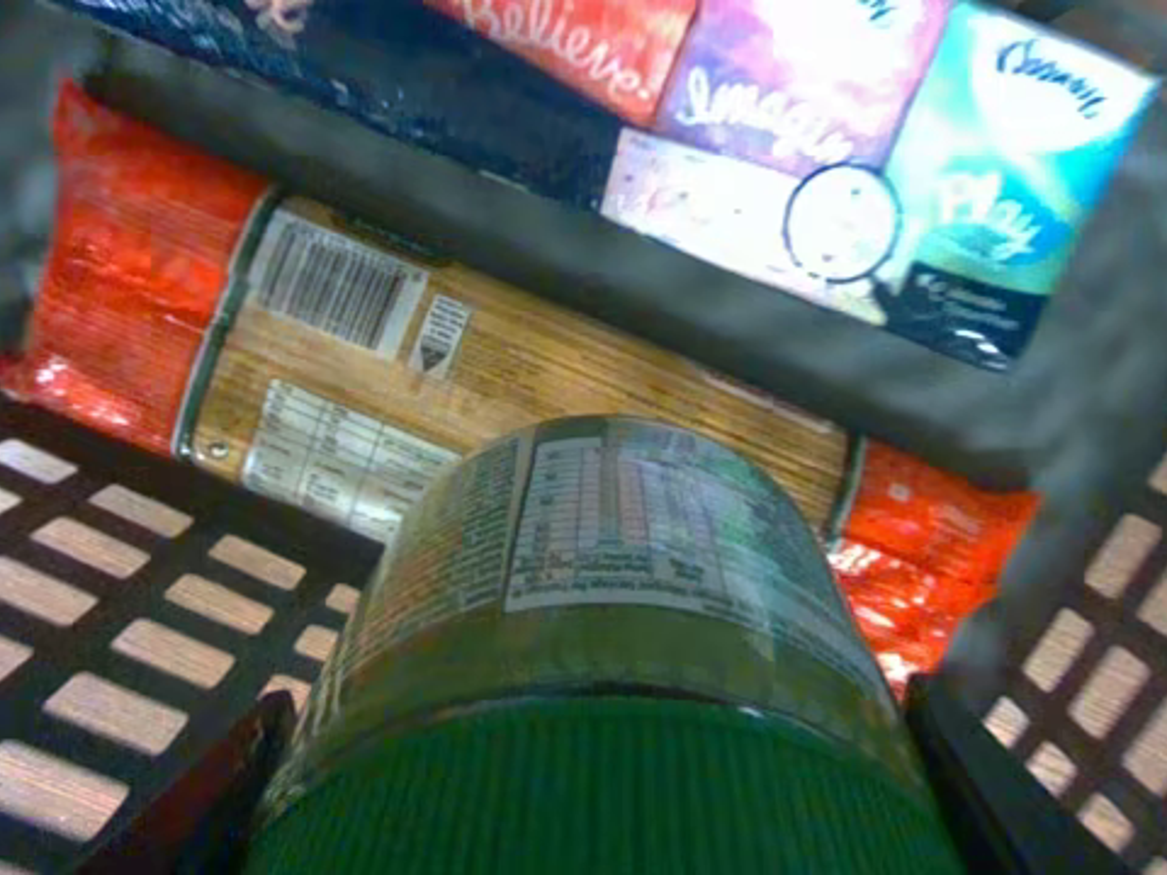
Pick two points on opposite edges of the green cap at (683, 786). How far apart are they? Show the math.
Physical span ≈ 4.8 cm
Edge pixels: (314, 786), (900, 786)
Span in the image = 900 − 314 = 586 px
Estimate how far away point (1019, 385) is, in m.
0.247
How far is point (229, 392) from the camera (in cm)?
21.4
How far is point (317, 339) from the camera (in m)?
0.213
